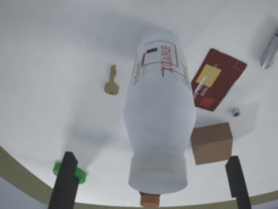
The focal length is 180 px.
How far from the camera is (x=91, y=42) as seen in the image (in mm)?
191

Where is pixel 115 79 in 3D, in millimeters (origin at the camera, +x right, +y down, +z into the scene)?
(-30, -30, 224)

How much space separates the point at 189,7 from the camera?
15.4 cm

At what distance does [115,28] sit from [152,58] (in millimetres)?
74

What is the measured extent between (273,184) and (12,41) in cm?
74.6

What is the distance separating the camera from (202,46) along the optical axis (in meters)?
0.181

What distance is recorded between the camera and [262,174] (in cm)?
38.7

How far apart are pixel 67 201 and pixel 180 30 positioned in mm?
405

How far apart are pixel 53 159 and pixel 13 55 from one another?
283 mm

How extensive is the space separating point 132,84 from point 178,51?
5.4 centimetres

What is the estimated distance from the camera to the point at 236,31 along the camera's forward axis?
162 mm

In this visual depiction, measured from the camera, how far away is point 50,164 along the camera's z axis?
432 mm

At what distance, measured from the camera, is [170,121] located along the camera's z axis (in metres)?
0.094

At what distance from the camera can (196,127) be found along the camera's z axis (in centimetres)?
27.2

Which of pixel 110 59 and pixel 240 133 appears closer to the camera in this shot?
pixel 110 59

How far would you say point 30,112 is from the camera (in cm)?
28.8

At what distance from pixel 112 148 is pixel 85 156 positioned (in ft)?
0.254

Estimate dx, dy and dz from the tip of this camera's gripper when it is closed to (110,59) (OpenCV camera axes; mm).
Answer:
(-40, -87, 95)

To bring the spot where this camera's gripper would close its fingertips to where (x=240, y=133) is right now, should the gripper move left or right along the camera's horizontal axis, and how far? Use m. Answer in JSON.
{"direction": "right", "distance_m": 0.162}

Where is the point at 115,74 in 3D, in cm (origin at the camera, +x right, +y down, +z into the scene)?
(-2.7, -3.6, 21.5)

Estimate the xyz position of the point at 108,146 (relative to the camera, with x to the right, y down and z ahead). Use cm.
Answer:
(-5.7, 7.7, 33.2)
